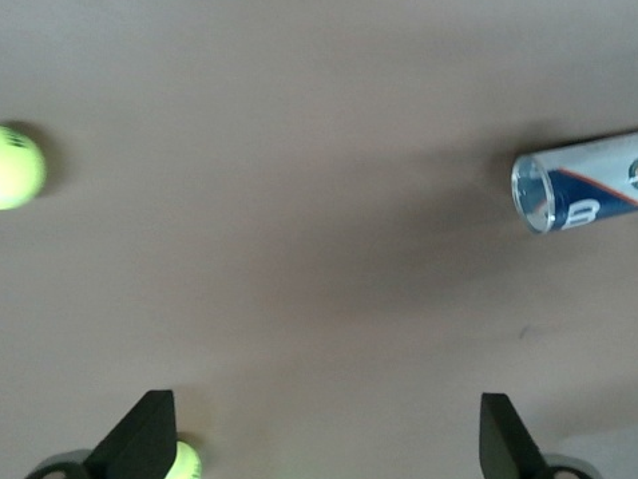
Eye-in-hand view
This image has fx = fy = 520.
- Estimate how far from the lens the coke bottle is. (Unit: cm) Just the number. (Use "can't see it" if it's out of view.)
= can't see it
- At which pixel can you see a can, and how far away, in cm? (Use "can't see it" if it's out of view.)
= column 610, row 175, 42.9cm
